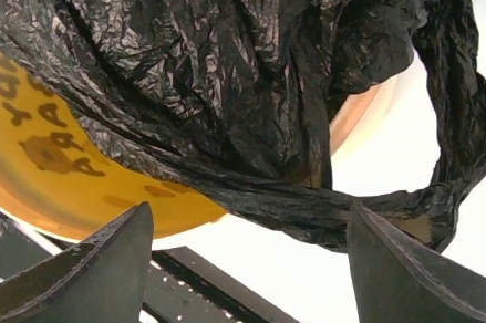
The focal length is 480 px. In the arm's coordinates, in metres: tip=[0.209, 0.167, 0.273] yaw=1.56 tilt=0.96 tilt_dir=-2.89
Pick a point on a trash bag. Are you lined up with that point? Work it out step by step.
Trash bag: pixel (198, 42)
Where the gripper would land, going straight down: (249, 215)
Offset right in the picture ≈ -0.010 m
Offset up in the picture ≈ 0.052 m
Picture right, in the arm's axes = (cos(yaw), sin(yaw)) = (cos(1.56), sin(1.56)) = (0.011, 1.000)
Picture up, in the arm's axes = (-sin(yaw), cos(yaw)) = (-1.000, 0.011)
Move = offset right × picture right + offset up × picture up = -0.010 × (0.011, 1.000) + 0.052 × (-1.000, 0.011) = (-0.052, -0.009) m
Goal = tip + move = (0.209, 0.167) + (-0.052, -0.009) = (0.157, 0.158) m
Distance to move = √((-0.052)² + (-0.009)²) = 0.053 m
Lined up (within 0.02 m)? 0.053 ≥ 0.02, so no
